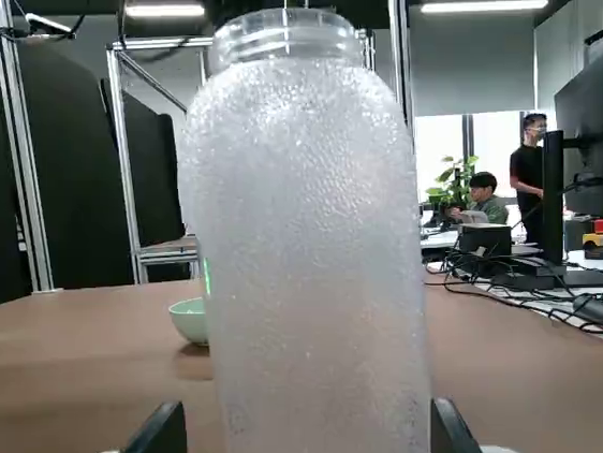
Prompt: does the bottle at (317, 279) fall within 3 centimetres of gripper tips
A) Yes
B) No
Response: B

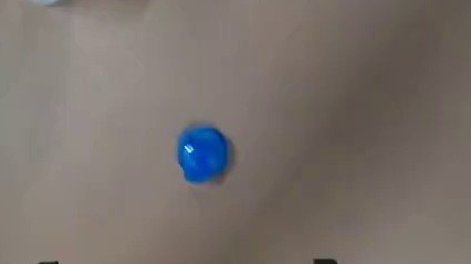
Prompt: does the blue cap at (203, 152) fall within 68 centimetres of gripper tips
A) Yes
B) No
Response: A

